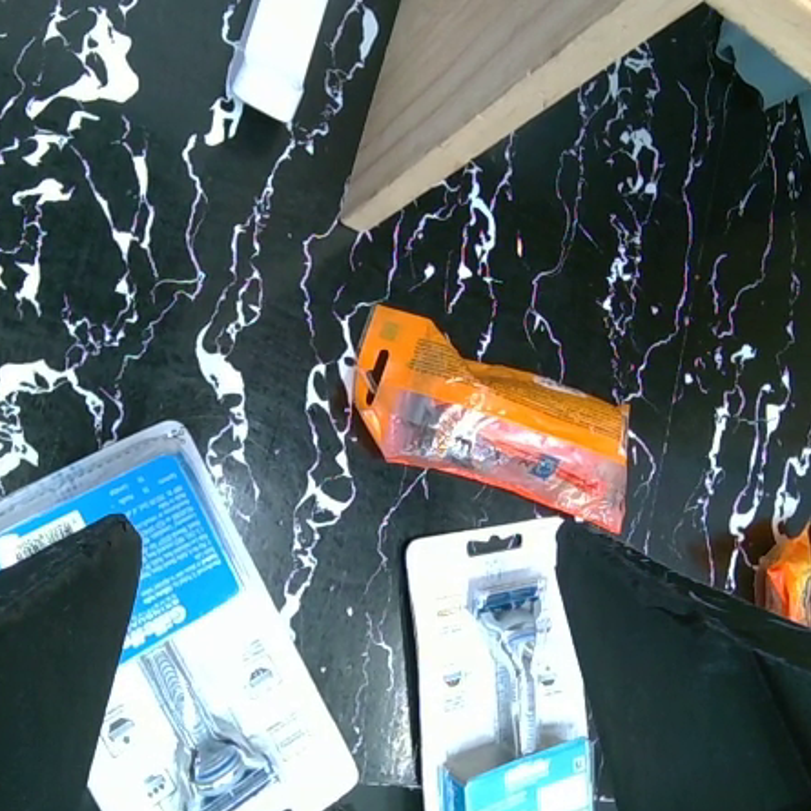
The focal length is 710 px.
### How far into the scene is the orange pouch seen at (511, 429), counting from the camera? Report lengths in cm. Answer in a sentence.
Looking through the camera, the orange pouch seen at (511, 429) is about 35.1 cm away.

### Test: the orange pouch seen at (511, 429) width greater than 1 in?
yes

